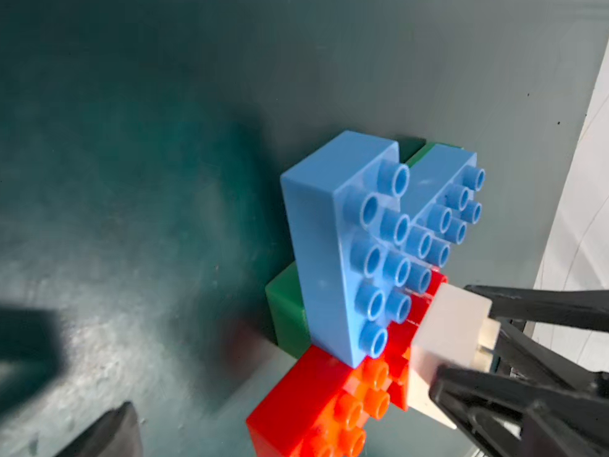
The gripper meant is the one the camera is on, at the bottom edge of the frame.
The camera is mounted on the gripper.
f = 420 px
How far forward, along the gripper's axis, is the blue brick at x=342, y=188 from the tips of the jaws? The blue brick at x=342, y=188: 1.3 in.
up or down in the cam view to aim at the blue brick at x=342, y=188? The gripper should go up.
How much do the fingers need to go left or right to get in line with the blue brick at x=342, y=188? Should be 0.1 in to the right.
